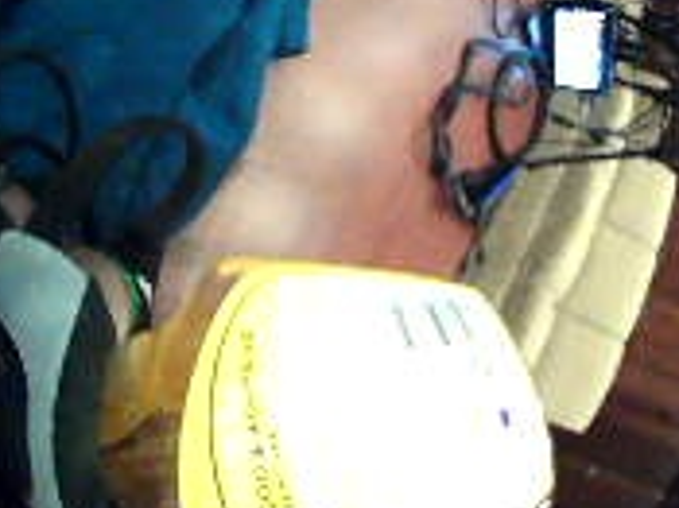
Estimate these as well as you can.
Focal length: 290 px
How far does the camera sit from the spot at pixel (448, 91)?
Depth: 22.7 cm.
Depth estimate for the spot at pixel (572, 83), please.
Roughly 29.8 cm from the viewpoint.
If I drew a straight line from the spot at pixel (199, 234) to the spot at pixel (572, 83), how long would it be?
Somewhere around 50.8 cm.
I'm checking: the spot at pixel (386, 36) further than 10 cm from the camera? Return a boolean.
true
